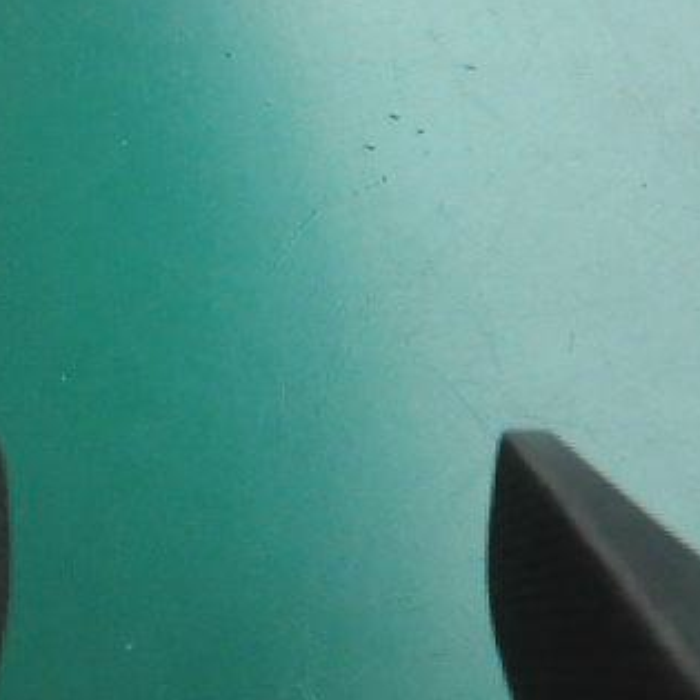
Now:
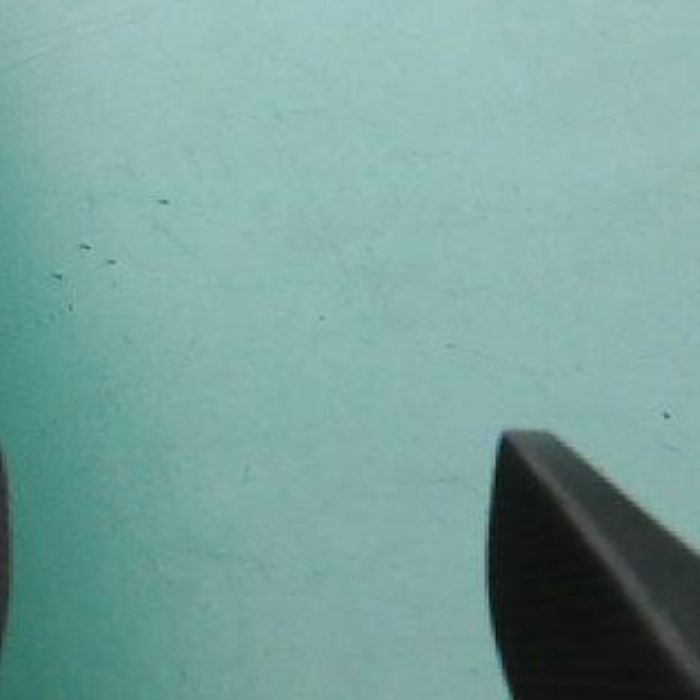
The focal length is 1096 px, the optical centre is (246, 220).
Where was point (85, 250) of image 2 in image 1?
[394, 120]
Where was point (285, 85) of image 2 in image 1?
out of view
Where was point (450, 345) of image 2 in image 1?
out of view
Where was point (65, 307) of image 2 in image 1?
[380, 178]
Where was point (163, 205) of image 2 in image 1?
[470, 71]
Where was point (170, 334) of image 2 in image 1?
[484, 203]
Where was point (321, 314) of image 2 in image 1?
[642, 181]
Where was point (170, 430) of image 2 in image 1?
[490, 298]
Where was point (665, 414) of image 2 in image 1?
out of view
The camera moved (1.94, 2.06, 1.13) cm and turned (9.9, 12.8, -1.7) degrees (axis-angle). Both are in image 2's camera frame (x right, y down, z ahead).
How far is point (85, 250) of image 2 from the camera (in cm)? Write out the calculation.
In image 1: (394, 120)
Lens distortion: small
Without the rotation = (394, 120) rotated by (-9.9, -12.8, 1.7) degrees = (147, 311)
Shift in x = 147 - 85 = 62 px
Pixels from centre = 147 - 246 = -99 px
Depth = (focal length * move right - pixels from centre * move ahead) / shift = (1096 * 1.94 - (-99) * 1.13) / 62 = (2126.24 - (-111.87)) / 62 = 2238.11 / 62 = 36.1 cm
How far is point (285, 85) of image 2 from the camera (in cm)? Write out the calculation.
In image 1: out of view, so can't triangulate
Estimated depth ~ 39.5 cm
